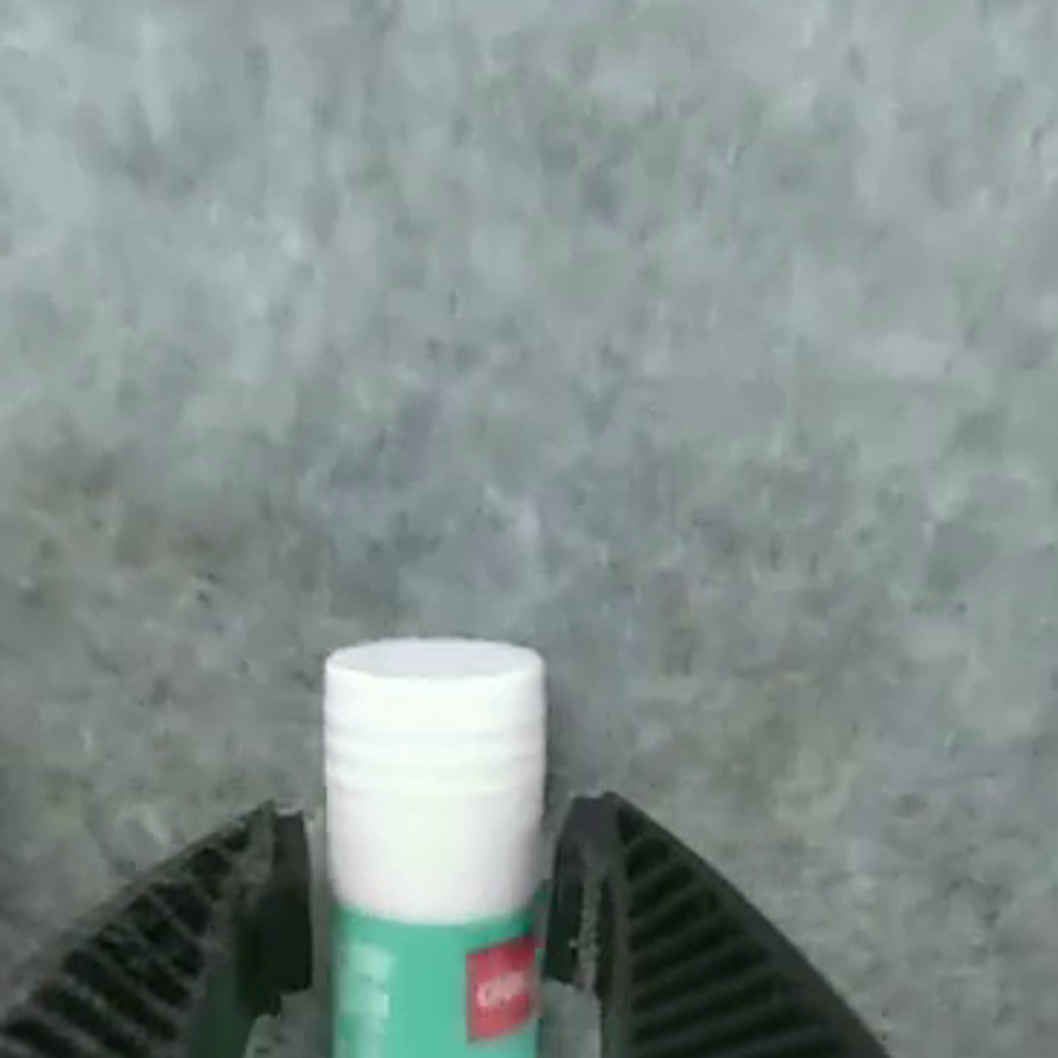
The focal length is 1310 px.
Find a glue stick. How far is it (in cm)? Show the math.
Pixel: (435, 981)
Opposite edges: (333, 1013), (539, 1013)
Size in the image = 539 − 333 = 206 px
Real size ≈ 1.9 cm
Distance from the camera = focal length × real size / size in the image = 1310 × 1.9 / 206 = 12.1 cm
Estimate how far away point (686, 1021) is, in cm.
10.0
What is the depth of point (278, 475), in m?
0.12
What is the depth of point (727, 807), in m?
0.13
